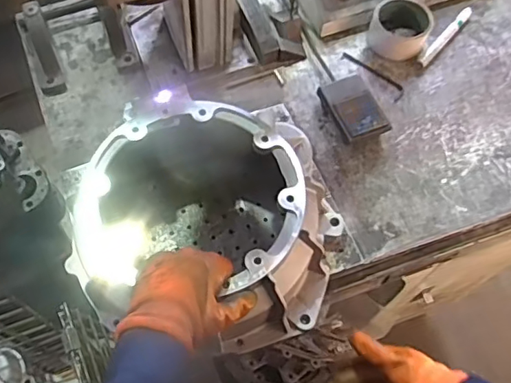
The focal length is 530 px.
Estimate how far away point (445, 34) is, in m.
0.82
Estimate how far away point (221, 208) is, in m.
0.58
